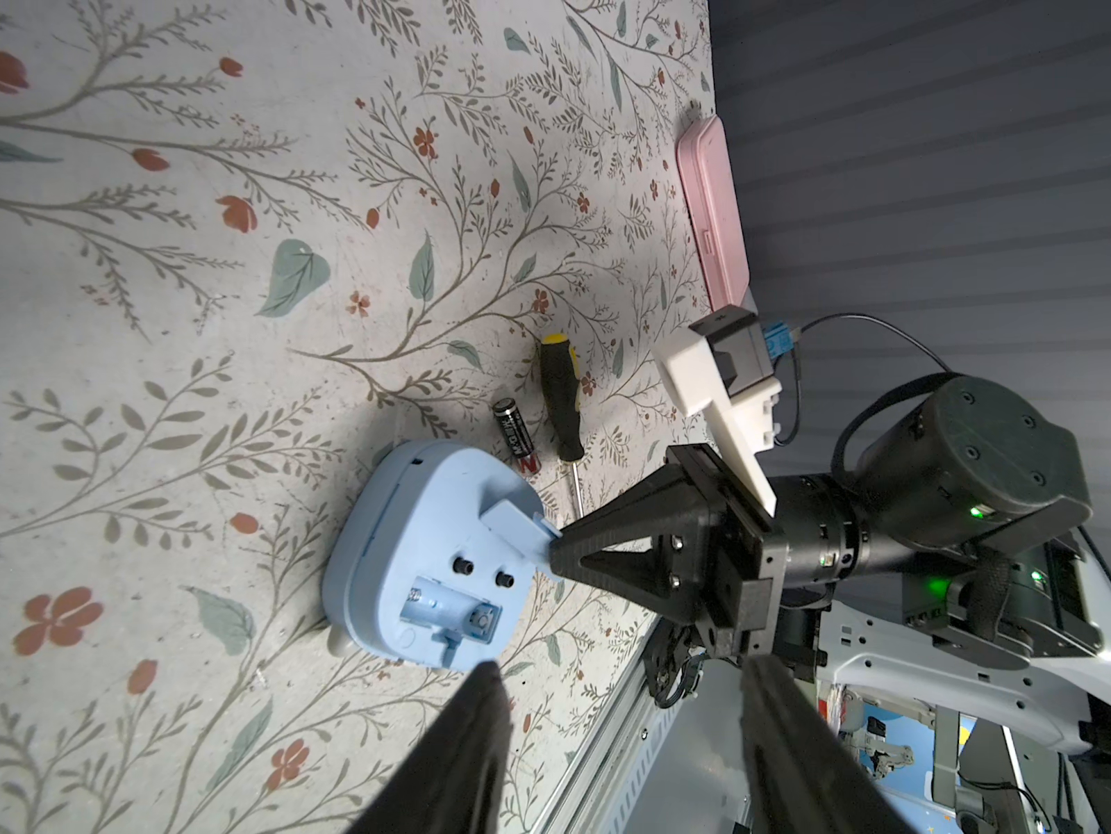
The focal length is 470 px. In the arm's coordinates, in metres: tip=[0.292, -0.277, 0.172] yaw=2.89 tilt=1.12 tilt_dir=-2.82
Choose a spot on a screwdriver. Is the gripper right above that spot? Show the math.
Screwdriver: at (560, 404)
Spot straight below the gripper: (258, 573)
Offset right in the image ≈ 0.157 m
Offset up in the image ≈ 0.066 m
Image right, in the arm's axes = (cos(yaw), sin(yaw)) = (cos(2.89), sin(2.89)) = (-0.969, 0.249)
Image up, in the arm's axes = (-sin(yaw), cos(yaw)) = (-0.249, -0.969)
Move = offset right × image right + offset up × image up = 0.157 × (-0.969, 0.249) + 0.066 × (-0.249, -0.969) = (-0.169, -0.025) m
Target = tip + move = (0.292, -0.277) + (-0.169, -0.025) = (0.123, -0.302) m
Length of the move = √((-0.169)² + (-0.025)²) = 0.171 m
Lined up (within 0.02 m)? 0.171 ≥ 0.02, so no
